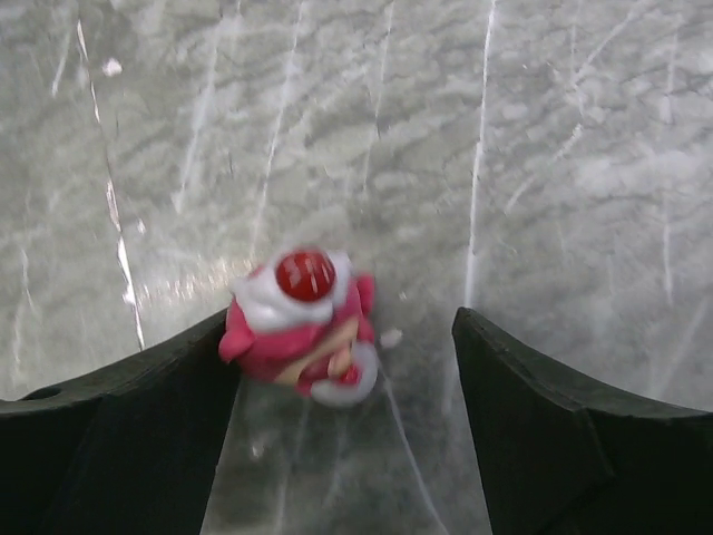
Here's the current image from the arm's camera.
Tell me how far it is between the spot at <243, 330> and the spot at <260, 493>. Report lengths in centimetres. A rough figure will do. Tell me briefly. Close to 8 centimetres.
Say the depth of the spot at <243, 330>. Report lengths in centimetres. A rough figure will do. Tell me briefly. Maybe 10 centimetres.
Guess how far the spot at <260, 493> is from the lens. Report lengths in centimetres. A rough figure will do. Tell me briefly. Maybe 15 centimetres.
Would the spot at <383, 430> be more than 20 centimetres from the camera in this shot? No.
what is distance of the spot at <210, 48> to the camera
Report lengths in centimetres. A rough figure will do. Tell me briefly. The spot at <210, 48> sits about 16 centimetres away.
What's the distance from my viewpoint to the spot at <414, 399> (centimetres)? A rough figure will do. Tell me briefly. The spot at <414, 399> sits about 15 centimetres away.
